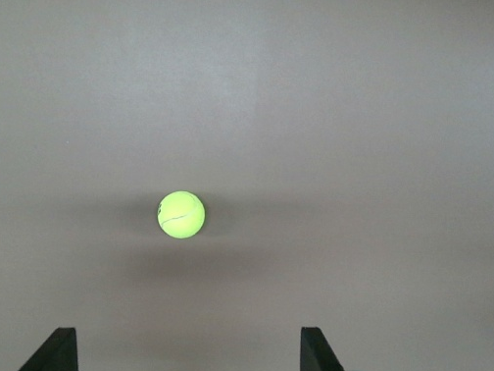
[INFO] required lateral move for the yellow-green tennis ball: Left.
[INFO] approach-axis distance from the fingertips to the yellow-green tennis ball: 33.7 cm.
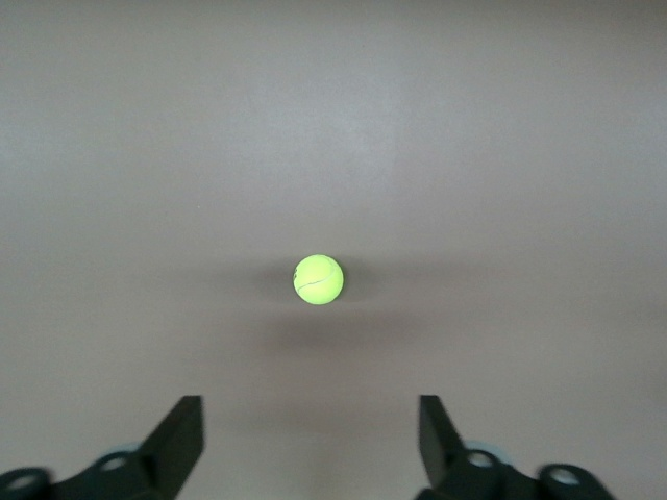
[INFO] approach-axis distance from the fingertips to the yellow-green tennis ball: 33.8 cm.
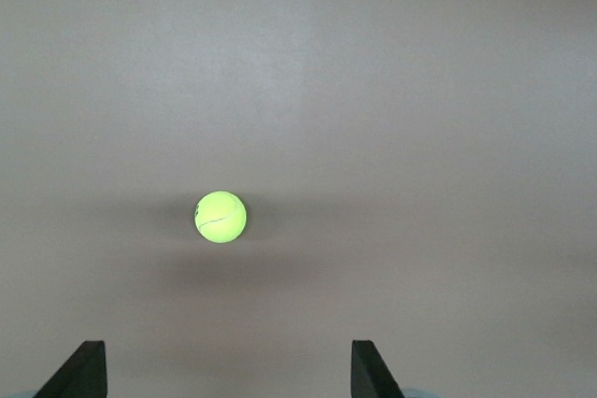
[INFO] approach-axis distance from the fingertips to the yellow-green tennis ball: 33.7 cm.
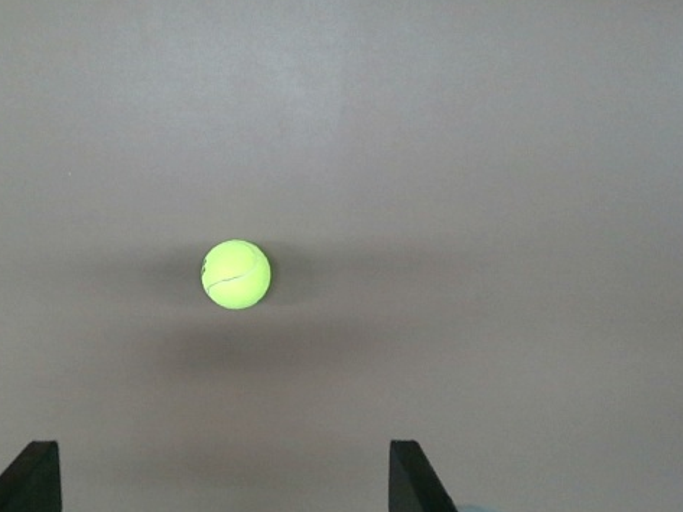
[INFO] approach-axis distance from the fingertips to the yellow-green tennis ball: 33.8 cm.
